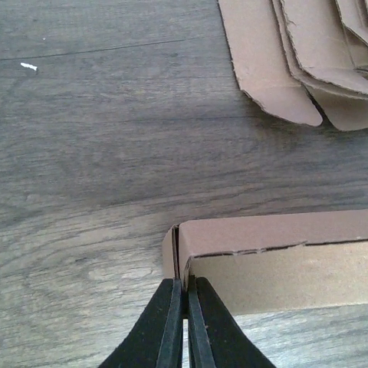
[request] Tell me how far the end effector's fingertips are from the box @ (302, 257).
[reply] Looks like 40 millimetres.
